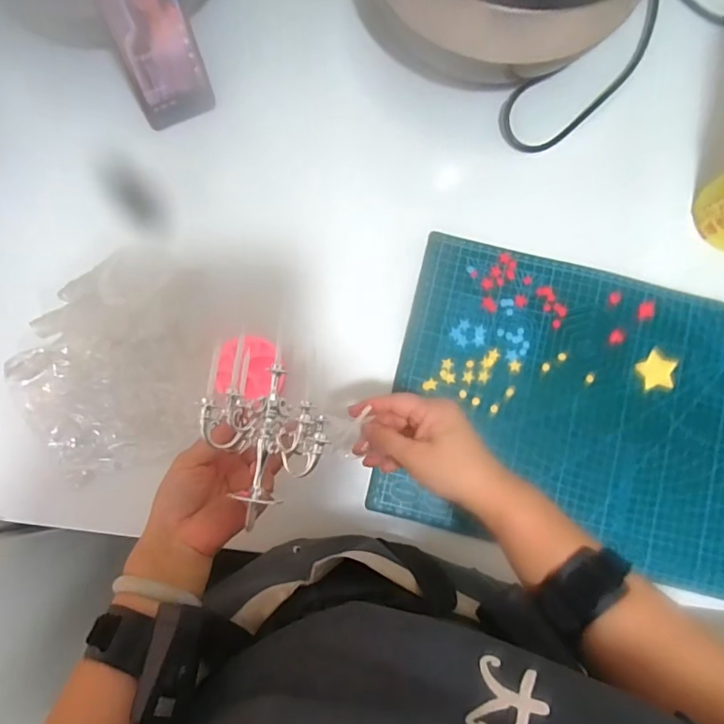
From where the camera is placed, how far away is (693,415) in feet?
1.85

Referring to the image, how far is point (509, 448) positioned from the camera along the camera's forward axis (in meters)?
0.54

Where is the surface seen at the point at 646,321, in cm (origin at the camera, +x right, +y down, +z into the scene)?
(29.9, -3.9, 58.0)

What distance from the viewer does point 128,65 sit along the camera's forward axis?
1.717 ft

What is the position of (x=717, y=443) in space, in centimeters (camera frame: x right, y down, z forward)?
(36.8, 8.8, 56.2)

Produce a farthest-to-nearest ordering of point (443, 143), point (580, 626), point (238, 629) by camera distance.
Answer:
1. point (443, 143)
2. point (238, 629)
3. point (580, 626)

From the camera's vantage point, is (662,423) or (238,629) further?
(662,423)

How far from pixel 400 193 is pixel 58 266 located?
0.44 meters

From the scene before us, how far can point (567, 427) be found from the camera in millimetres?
550

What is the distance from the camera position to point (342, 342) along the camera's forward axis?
0.78 m

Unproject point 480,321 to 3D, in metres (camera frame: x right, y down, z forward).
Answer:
(0.122, -0.040, 0.562)

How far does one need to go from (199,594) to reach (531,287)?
0.44 metres

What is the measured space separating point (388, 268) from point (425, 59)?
251 mm

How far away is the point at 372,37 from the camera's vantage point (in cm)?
65.4

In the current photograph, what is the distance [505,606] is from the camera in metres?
0.34

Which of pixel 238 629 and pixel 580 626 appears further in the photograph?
pixel 238 629

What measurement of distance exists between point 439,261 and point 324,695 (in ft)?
1.43

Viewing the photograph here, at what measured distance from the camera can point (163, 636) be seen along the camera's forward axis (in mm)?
297

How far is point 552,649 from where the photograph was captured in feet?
1.08

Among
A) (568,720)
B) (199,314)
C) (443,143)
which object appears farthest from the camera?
(443,143)

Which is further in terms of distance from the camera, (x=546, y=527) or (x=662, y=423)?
(x=662, y=423)

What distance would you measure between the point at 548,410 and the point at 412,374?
146 mm

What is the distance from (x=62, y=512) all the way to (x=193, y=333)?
0.733 feet
